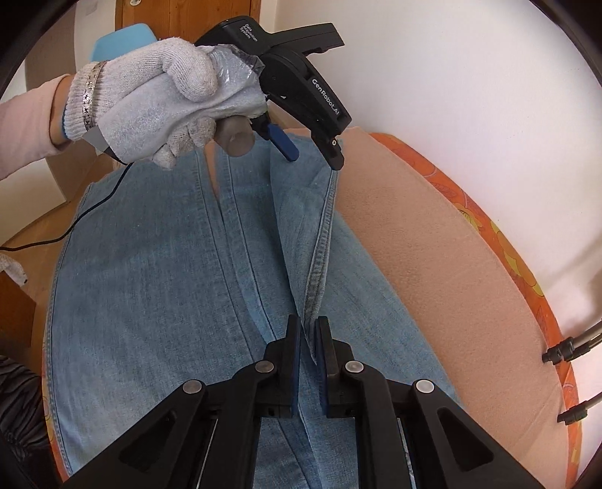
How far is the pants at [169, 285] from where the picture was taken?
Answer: Around 0.156 meters
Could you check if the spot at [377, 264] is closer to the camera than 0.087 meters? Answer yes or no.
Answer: No
